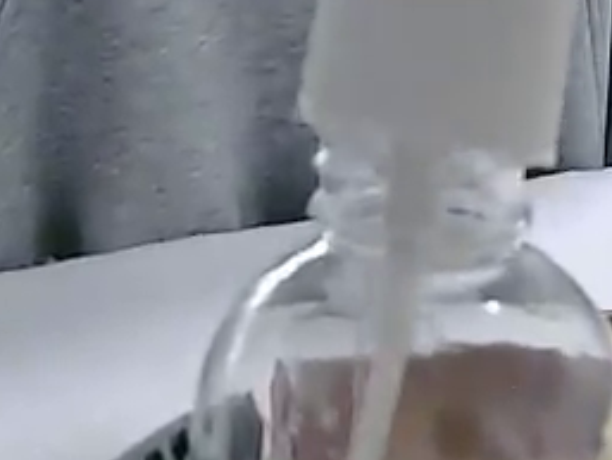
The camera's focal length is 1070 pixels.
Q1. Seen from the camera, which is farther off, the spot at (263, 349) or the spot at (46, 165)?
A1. the spot at (46, 165)

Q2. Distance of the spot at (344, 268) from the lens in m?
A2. 0.095 metres

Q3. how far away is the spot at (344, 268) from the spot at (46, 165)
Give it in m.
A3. 0.391 metres

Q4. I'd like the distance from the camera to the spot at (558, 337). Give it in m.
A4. 0.096 metres

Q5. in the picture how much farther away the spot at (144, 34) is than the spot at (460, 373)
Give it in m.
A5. 0.354 metres

